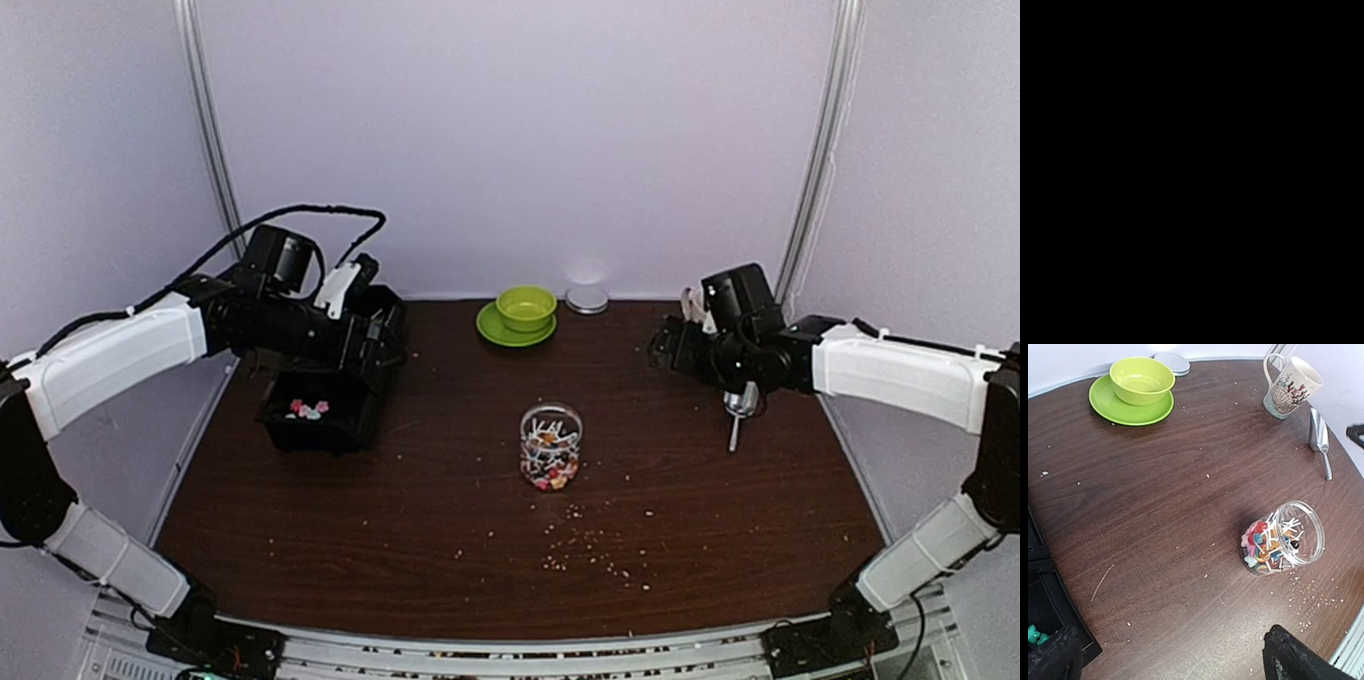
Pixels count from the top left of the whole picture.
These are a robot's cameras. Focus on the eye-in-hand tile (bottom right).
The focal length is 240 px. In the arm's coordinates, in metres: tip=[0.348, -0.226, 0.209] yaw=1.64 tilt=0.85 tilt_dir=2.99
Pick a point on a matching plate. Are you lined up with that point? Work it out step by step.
Matching plate: pixel (1105, 407)
Spot straight below the gripper: (1133, 623)
Offset right in the picture ≈ -0.076 m
Offset up in the picture ≈ 0.328 m
Picture right, in the arm's axes = (cos(yaw), sin(yaw)) = (cos(1.64), sin(1.64)) = (-0.069, 0.998)
Picture up, in the arm's axes = (-sin(yaw), cos(yaw)) = (-0.998, -0.069)
Move = offset right * picture right + offset up * picture up = -0.076 * (-0.069, 0.998) + 0.328 * (-0.998, -0.069) = (-0.322, -0.098) m
New position = tip + move = (0.348, -0.226) + (-0.322, -0.098) = (0.026, -0.324) m
Distance to move = sqrt((-0.322)^2 + (-0.098)^2) = 0.337 m
Lined up (within 0.02 m)? 0.337 >= 0.02, so no
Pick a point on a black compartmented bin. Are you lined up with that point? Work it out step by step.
Black compartmented bin: pixel (1035, 529)
Spot straight below the gripper: (1133, 623)
Offset right in the picture ≈ -0.127 m
Offset up in the picture ≈ 0.097 m
Picture right, in the arm's axes = (cos(yaw), sin(yaw)) = (cos(1.64), sin(1.64)) = (-0.069, 0.998)
Picture up, in the arm's axes = (-sin(yaw), cos(yaw)) = (-0.998, -0.069)
Move = offset right * picture right + offset up * picture up = -0.127 * (-0.069, 0.998) + 0.097 * (-0.998, -0.069) = (-0.088, -0.133) m
New position = tip + move = (0.348, -0.226) + (-0.088, -0.133) = (0.260, -0.359) m
Distance to move = sqrt((-0.088)^2 + (-0.133)^2) = 0.159 m
Lined up (within 0.02 m)? 0.159 >= 0.02, so no
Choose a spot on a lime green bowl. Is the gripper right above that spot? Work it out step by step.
Lime green bowl: pixel (1142, 380)
Spot straight below the gripper: (1133, 623)
Offset right in the picture ≈ -0.022 m (measured parallel to the ground, though from here the point appears right of the landing spot)
Offset up in the picture ≈ 0.407 m
Picture right, in the arm's axes = (cos(yaw), sin(yaw)) = (cos(1.64), sin(1.64)) = (-0.069, 0.998)
Picture up, in the arm's axes = (-sin(yaw), cos(yaw)) = (-0.998, -0.069)
Move = offset right * picture right + offset up * picture up = -0.022 * (-0.069, 0.998) + 0.407 * (-0.998, -0.069) = (-0.405, -0.050) m
New position = tip + move = (0.348, -0.226) + (-0.405, -0.050) = (-0.057, -0.276) m
Distance to move = sqrt((-0.405)^2 + (-0.050)^2) = 0.408 m
Lined up (within 0.02 m)? 0.408 >= 0.02, so no
